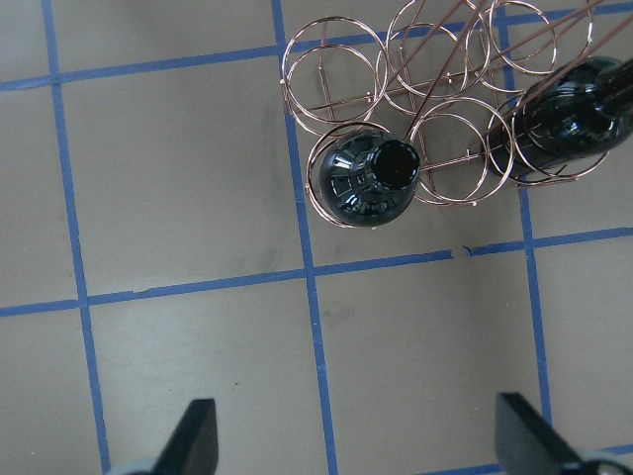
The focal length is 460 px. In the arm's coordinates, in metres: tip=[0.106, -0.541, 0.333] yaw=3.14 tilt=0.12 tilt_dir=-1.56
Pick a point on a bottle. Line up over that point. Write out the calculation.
Bottle: pixel (368, 173)
Going straight down, the gripper lands at: (332, 301)
Gap right in the picture ~ 0.016 m
Gap up in the picture ~ 0.095 m
Picture right, in the arm's axes = (cos(yaw), sin(yaw)) = (cos(3.14), sin(3.14)) = (-1.000, 0.002)
Picture up, in the arm's axes = (-sin(yaw), cos(yaw)) = (-0.002, -1.000)
Move = gap right * picture right + gap up * picture up = 0.016 * (-1.000, 0.002) + 0.095 * (-0.002, -1.000) = (-0.016, -0.095) m
Target = tip + move = (0.106, -0.541) + (-0.016, -0.095) = (0.090, -0.636) m
Length of the move = sqrt((-0.016)**2 + (-0.095)**2) = 0.096 m
Lined up before the move (within 0.02 m)? 0.096 >= 0.02, so no
